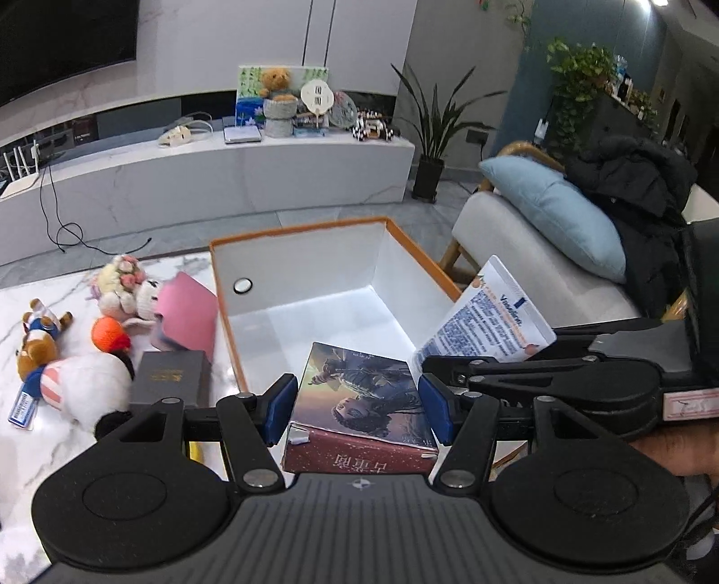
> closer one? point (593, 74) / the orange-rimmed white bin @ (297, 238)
the orange-rimmed white bin @ (297, 238)
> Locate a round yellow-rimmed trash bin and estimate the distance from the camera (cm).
round yellow-rimmed trash bin not visible
